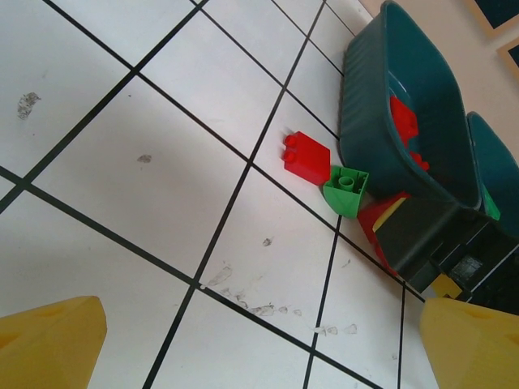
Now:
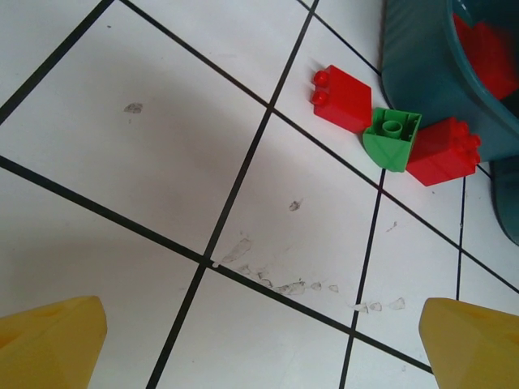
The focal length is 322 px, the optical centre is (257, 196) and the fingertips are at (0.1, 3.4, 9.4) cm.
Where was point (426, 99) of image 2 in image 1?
[372, 163]
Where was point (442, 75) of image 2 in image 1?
[383, 146]
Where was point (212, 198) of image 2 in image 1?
[202, 232]
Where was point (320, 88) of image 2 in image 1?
[289, 149]
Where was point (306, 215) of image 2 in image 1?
[276, 250]
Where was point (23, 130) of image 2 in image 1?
[60, 170]
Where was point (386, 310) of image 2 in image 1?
[341, 334]
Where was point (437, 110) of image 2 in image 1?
[380, 172]
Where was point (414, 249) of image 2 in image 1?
[365, 283]
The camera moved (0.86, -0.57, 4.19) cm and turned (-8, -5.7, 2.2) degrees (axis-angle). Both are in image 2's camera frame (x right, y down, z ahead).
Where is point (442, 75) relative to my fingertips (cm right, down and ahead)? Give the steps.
Match in image 1: (383, 146)
Lens distortion: small, but there's too little parallax to triangulate reliably
Depth: about 21.1 cm
Right of the camera = (x - centre x) * depth / focal length = (442 - 257) * 21.1 / 322 = 12.1 cm
Down from the camera = (y - centre y) * depth / focal length = (75 - 196) * 21.1 / 322 = -7.9 cm
Offset = (right, down, depth) - fingertips = (12.1, -7.9, 21.1) - (0.1, 3.4, 9.4) = (12.0, -11.3, 11.7) cm
Would closing now pinch that exact spot? no
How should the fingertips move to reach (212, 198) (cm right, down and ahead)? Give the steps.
Match in image 1: (202, 232)
Lens distortion: small
Without the rotation = (202, 232) rotated by (8, 5.7, -2.2) degrees = (235, 188)
Parallax in x = 235 - 212 = 23 px
Pixels from centre = 235 - 257 = -22 px
Depth = (focal length * move right - pixels from centre * move ahead) / parallax = (322 * 0.86 - (-22) * 4.19) / 23 = (276.92 - (-92.18)) / 23 = 369.1 / 23 = 16.0 cm
Right of the camera = (x - centre x) * depth / focal length = (212 - 257) * 16.0 / 322 = -2.2 cm
Down from the camera = (y - centre y) * depth / focal length = (198 - 196) * 16.0 / 322 = 0.1 cm
Offset = (right, down, depth) - fingertips = (-2.2, 0.1, 16.0) - (0.1, 3.4, 9.4) = (-2.3, -3.3, 6.6) cm
Would closing now pinch that exact spot? no
